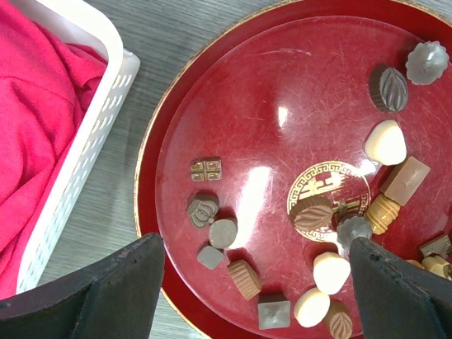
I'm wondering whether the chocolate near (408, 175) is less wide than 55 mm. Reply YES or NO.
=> YES
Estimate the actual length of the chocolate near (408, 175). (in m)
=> ~0.035 m
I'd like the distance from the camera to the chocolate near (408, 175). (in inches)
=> ~10.9 in
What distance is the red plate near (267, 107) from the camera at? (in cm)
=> ~26.8 cm
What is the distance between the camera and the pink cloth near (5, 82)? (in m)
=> ~0.187 m
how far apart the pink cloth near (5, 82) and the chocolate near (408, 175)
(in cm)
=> ~27.0 cm
